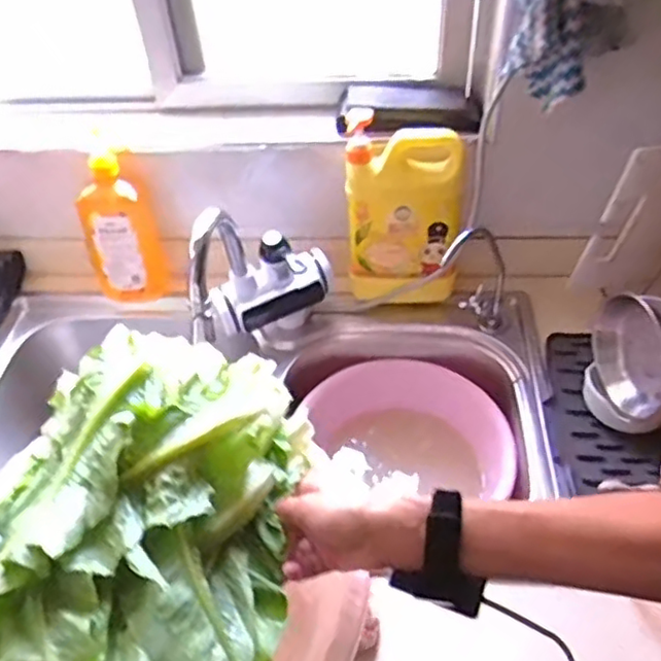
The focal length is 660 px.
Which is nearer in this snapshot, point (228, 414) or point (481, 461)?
point (228, 414)

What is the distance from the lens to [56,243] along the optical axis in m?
1.06

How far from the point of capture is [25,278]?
1047 millimetres

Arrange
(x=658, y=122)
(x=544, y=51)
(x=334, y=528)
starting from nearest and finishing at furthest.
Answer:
(x=334, y=528), (x=544, y=51), (x=658, y=122)

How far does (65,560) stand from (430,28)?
2.539 ft

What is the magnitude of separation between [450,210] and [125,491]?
56.4cm

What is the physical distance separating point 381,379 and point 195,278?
0.36 metres

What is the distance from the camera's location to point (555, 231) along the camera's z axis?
0.95 metres

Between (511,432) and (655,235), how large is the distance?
0.31m

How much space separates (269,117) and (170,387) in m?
0.53

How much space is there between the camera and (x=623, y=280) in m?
0.90

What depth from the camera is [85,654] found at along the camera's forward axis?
392 mm

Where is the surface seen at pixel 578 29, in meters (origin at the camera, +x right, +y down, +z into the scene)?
(0.258, -0.314, 0.697)

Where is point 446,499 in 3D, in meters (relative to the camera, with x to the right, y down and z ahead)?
(0.082, 0.120, 0.470)

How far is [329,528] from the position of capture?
46.7 cm

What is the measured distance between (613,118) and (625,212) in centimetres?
14.6

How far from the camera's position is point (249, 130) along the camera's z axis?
0.94m

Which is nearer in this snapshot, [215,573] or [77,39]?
[215,573]

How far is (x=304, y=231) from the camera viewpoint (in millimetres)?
1016

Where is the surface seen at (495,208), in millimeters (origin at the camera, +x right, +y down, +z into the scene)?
(232, -171, 936)

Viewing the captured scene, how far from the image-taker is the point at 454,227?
86.5cm

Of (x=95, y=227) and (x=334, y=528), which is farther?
(x=95, y=227)

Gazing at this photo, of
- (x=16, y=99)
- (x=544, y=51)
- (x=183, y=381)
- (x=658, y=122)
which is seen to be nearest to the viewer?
(x=183, y=381)
